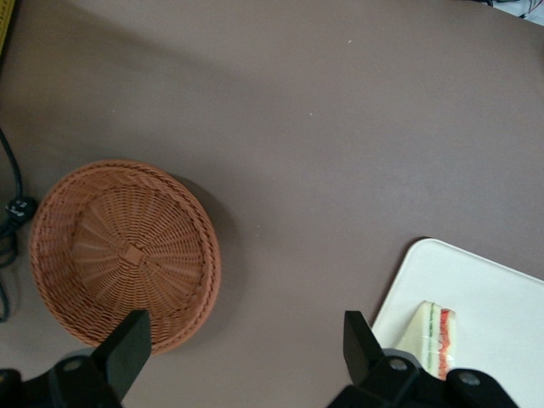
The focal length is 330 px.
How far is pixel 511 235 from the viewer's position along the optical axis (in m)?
0.472

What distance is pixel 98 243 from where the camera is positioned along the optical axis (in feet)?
1.698

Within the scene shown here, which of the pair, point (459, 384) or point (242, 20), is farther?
point (242, 20)

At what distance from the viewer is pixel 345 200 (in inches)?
19.20

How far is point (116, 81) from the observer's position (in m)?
0.498

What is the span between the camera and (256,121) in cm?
48.6

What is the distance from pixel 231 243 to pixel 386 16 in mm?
393

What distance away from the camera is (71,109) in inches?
20.06

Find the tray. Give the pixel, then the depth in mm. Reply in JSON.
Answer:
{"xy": [501, 293], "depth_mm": 483}

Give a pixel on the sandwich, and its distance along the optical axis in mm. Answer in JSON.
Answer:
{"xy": [434, 336], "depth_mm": 460}

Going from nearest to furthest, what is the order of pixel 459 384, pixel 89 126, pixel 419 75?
1. pixel 459 384
2. pixel 419 75
3. pixel 89 126

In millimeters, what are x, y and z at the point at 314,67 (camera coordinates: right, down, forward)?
(58, -201, 469)

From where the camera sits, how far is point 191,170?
0.503 meters

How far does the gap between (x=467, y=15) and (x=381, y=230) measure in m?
0.314

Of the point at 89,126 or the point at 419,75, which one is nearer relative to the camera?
the point at 419,75

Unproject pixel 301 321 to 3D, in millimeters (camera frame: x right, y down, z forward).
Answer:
(43, 178, 518)

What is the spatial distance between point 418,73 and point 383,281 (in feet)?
0.998

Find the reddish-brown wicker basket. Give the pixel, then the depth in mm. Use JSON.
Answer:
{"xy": [124, 255], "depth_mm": 515}

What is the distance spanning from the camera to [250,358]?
0.534 m

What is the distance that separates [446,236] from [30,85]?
675 millimetres
